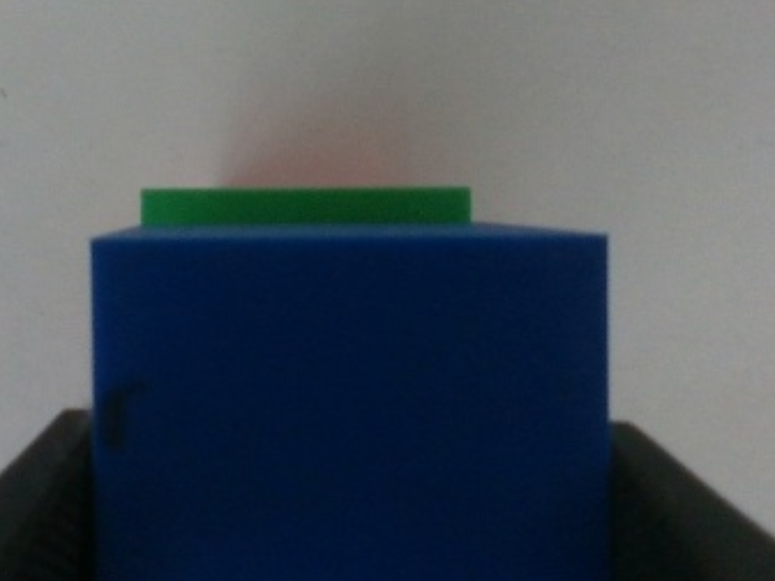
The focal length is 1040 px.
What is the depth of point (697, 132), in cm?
25.4
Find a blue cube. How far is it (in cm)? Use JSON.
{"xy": [349, 423], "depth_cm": 10.3}
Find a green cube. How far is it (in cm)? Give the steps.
Position in the image: (303, 206)
Edge pixels: (141, 207), (471, 207)
Apparent size = 471 - 141 = 330 px
True size ≈ 7.9 cm
Distance = focal length × true size / apparent size = 1040 × 7.9 / 330 = 24.9 cm
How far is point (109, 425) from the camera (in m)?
0.102
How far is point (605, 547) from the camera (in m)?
0.105
